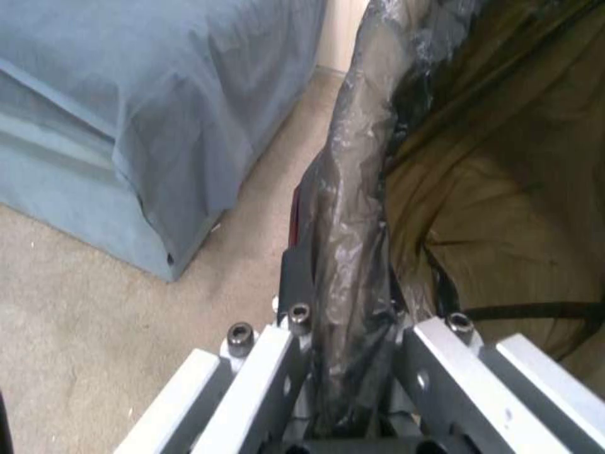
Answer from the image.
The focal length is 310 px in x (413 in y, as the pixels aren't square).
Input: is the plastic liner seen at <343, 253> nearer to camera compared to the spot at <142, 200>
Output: yes
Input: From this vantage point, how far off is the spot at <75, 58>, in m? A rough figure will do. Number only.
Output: 0.28
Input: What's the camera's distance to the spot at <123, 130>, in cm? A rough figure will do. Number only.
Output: 26
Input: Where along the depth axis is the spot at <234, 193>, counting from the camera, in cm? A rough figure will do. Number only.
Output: 41
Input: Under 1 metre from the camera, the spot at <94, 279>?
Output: yes
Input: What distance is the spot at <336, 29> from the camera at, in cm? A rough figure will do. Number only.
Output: 94
